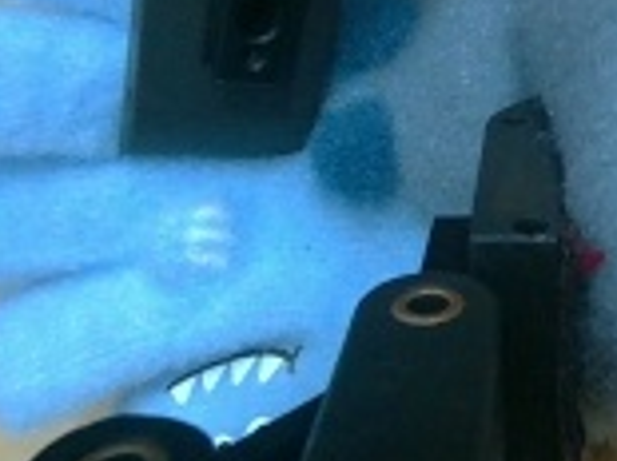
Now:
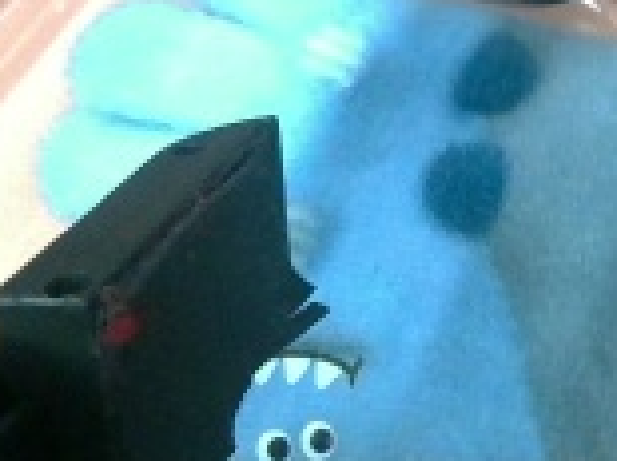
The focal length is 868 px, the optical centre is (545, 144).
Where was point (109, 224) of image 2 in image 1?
on the gripper
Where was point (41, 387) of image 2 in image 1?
on the gripper
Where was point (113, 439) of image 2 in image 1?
on the gripper
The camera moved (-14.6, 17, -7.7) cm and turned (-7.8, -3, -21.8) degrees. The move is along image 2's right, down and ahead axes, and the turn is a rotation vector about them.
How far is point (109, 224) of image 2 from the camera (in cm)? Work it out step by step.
Same point in image 1: it moves with the camera, so can't triangulate
Depth ≈ 7.6 cm
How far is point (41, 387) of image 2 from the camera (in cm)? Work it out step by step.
Same point in image 1: it moves with the camera, so can't triangulate
Depth ≈ 6.5 cm
